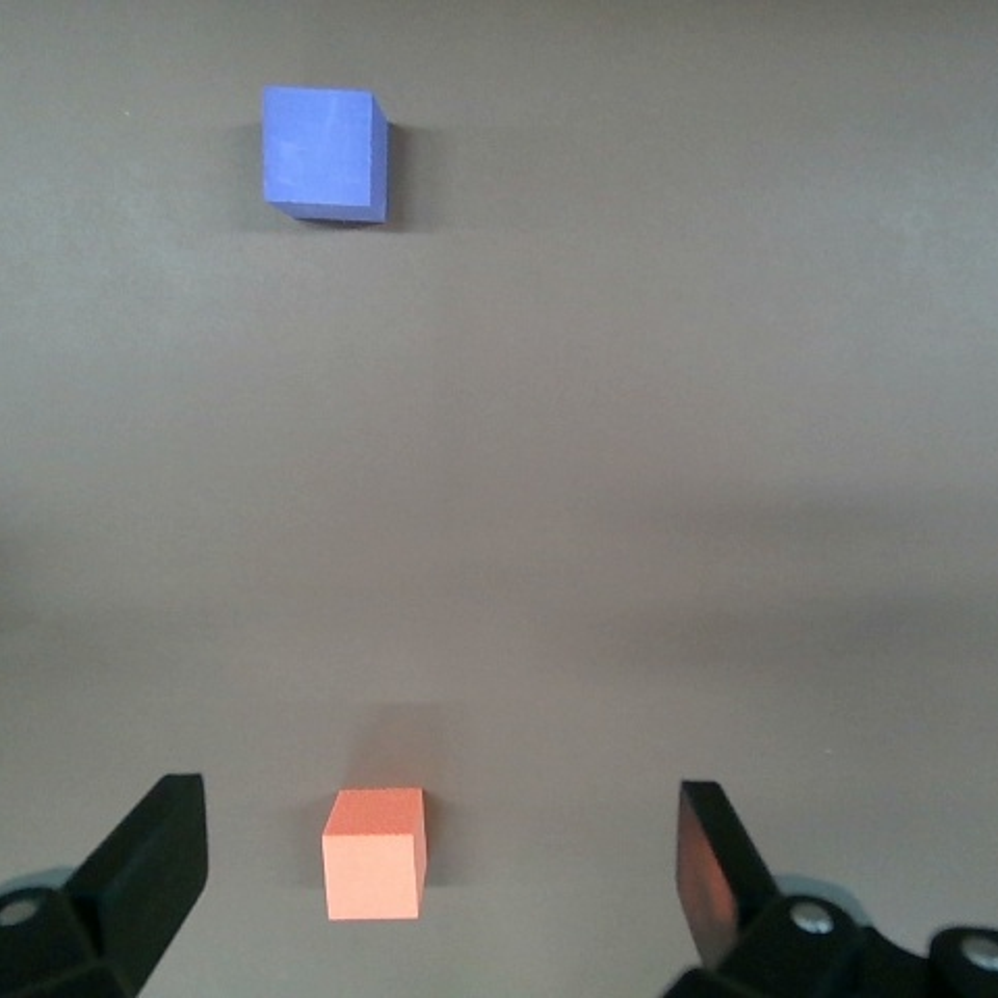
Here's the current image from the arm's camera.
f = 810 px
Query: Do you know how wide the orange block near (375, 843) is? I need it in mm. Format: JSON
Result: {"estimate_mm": 68}
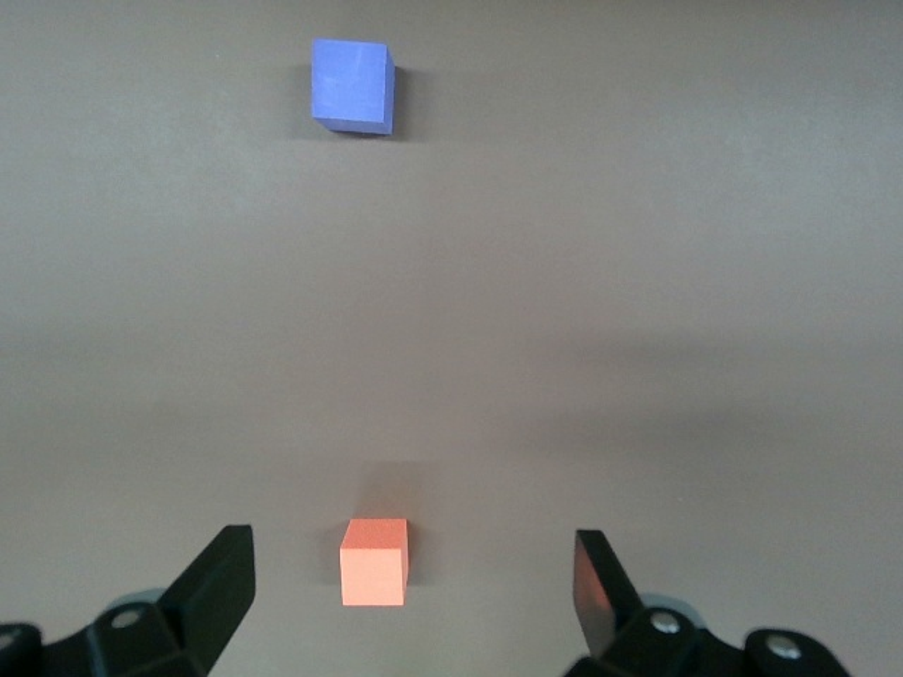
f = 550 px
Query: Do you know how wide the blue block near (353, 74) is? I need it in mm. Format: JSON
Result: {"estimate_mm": 65}
